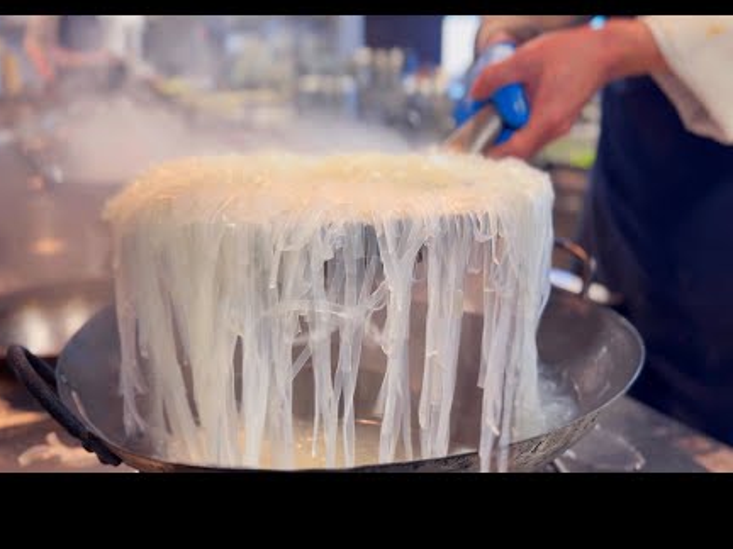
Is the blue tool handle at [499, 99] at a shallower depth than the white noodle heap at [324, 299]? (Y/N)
N
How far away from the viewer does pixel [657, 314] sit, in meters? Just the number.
1.035
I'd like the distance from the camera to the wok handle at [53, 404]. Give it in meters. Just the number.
0.633
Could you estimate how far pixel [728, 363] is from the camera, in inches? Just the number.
38.8
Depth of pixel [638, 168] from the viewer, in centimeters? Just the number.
106.2
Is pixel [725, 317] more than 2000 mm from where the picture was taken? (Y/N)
N
